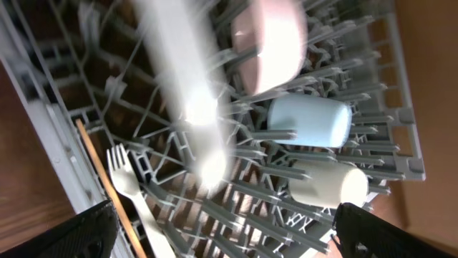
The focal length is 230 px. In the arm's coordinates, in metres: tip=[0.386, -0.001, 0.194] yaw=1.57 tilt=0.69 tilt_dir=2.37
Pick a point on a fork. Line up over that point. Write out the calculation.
Fork: pixel (132, 190)
Spot straight below the gripper: (142, 166)
Offset right in the image ≈ -0.012 m
Offset up in the image ≈ -0.022 m
Image right, in the arm's axes = (cos(yaw), sin(yaw)) = (cos(1.57), sin(1.57)) = (0.001, 1.000)
Image up, in the arm's axes = (-sin(yaw), cos(yaw)) = (-1.000, 0.001)
Move = offset right × image right + offset up × image up = -0.012 × (0.001, 1.000) + (-0.022) × (-1.000, 0.001) = (0.022, -0.012) m
Goal = tip + move = (0.386, -0.001) + (0.022, -0.012) = (0.408, -0.013) m
Length of the move = √(0.022² + (-0.012)²) = 0.025 m
Lined up to begin with (within 0.02 m)? 0.025 ≥ 0.02, so no
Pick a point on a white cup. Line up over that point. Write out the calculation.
White cup: pixel (325, 184)
Spot straight below the gripper: (142, 166)
Offset right in the image ≈ 0.219 m
Offset up in the image ≈ -0.028 m
Image right, in the arm's axes = (cos(yaw), sin(yaw)) = (cos(1.57), sin(1.57)) = (0.001, 1.000)
Image up, in the arm's axes = (-sin(yaw), cos(yaw)) = (-1.000, 0.001)
Move = offset right × image right + offset up × image up = 0.219 × (0.001, 1.000) + (-0.028) × (-1.000, 0.001) = (0.028, 0.219) m
Goal = tip + move = (0.386, -0.001) + (0.028, 0.219) = (0.414, 0.218) m
Length of the move = √(0.028² + 0.219²) = 0.221 m
Lined up to begin with (within 0.02 m)? 0.221 ≥ 0.02, so no
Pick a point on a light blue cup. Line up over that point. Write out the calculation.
Light blue cup: pixel (308, 122)
Spot straight below the gripper: (142, 166)
Offset right in the image ≈ 0.180 m
Offset up in the image ≈ 0.052 m
Image right, in the arm's axes = (cos(yaw), sin(yaw)) = (cos(1.57), sin(1.57)) = (0.001, 1.000)
Image up, in the arm's axes = (-sin(yaw), cos(yaw)) = (-1.000, 0.001)
Move = offset right × image right + offset up × image up = 0.180 × (0.001, 1.000) + 0.052 × (-1.000, 0.001) = (-0.052, 0.180) m
Goal = tip + move = (0.386, -0.001) + (-0.052, 0.180) = (0.334, 0.179) m
Length of the move = √((-0.052)² + 0.180²) = 0.187 m
Lined up to begin with (within 0.02 m)? 0.187 ≥ 0.02, so no
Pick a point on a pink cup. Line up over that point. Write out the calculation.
Pink cup: pixel (270, 39)
Spot straight below the gripper: (142, 166)
Offset right in the image ≈ 0.089 m
Offset up in the image ≈ 0.122 m
Image right, in the arm's axes = (cos(yaw), sin(yaw)) = (cos(1.57), sin(1.57)) = (0.001, 1.000)
Image up, in the arm's axes = (-sin(yaw), cos(yaw)) = (-1.000, 0.001)
Move = offset right × image right + offset up × image up = 0.089 × (0.001, 1.000) + 0.122 × (-1.000, 0.001) = (-0.122, 0.089) m
Goal = tip + move = (0.386, -0.001) + (-0.122, 0.089) = (0.264, 0.088) m
Length of the move = √((-0.122)² + 0.089²) = 0.151 m
Lined up to begin with (within 0.02 m)? 0.151 ≥ 0.02, so no
